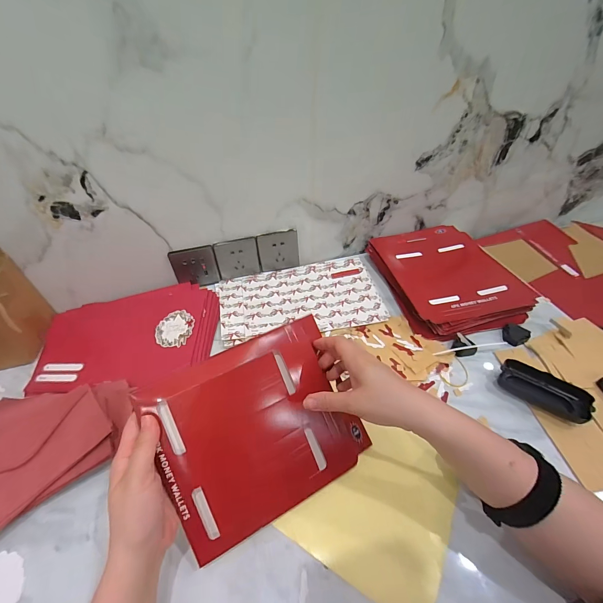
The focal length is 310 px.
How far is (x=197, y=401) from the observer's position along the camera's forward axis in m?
0.334

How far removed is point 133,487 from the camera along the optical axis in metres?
0.272

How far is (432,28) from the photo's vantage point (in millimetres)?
469

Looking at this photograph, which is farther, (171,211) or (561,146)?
(561,146)

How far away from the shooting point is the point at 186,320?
21.25 inches

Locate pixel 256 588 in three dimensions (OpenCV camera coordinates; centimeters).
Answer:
(-4.6, 29.4, 31.5)

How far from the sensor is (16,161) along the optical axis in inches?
17.07

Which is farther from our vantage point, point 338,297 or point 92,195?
point 338,297

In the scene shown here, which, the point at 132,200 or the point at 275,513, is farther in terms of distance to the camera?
the point at 132,200

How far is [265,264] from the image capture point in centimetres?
66.3

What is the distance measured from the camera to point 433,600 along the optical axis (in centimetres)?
30.4

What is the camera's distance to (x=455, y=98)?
0.543m

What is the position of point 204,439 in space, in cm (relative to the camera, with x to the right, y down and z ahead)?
(-10.5, 15.0, 33.3)

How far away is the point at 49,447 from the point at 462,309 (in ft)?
2.073

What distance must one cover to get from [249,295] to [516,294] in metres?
0.502

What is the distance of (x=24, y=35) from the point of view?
1.178ft

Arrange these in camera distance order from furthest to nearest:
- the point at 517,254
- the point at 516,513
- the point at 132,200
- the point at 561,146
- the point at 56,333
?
the point at 517,254
the point at 561,146
the point at 56,333
the point at 132,200
the point at 516,513

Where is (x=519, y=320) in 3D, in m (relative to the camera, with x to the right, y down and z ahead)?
(0.404, 0.034, 0.568)

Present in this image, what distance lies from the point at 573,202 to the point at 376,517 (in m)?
0.936

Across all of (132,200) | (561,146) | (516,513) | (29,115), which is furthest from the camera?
(561,146)

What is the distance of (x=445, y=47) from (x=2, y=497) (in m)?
0.850

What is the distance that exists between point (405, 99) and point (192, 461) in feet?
2.082

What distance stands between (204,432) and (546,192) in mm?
974
